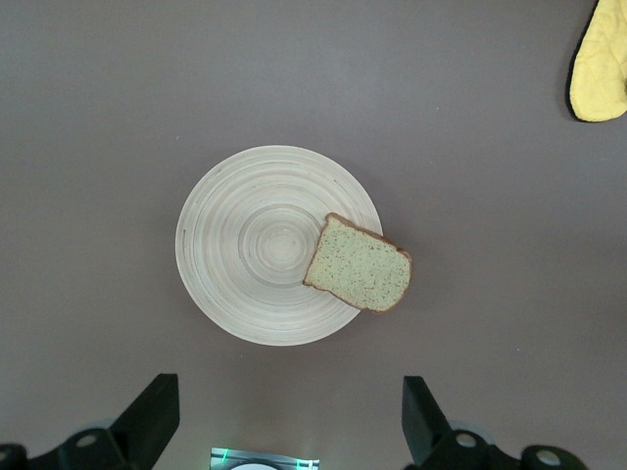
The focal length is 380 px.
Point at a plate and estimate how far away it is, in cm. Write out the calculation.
Pixel: (251, 222)
Opposite edges: (247, 340), (302, 149)
Apparent size = √((302 − 247)² + (340 − 149)²) = 199 px
Real size ≈ 30.0 cm
Depth = focal length × real size ÷ apparent size = 380 × 30.0 ÷ 199 = 57.3 cm
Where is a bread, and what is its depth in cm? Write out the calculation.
Pixel: (356, 264)
Opposite edges: (317, 247), (406, 288)
Apparent size = √((406 − 317)² + (288 − 247)²) = 98 px
Real size ≈ 13.8 cm
Depth = focal length × real size ÷ apparent size = 380 × 13.8 ÷ 98 = 53.5 cm
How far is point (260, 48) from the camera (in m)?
0.515
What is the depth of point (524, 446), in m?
0.673
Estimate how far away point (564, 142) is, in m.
0.543
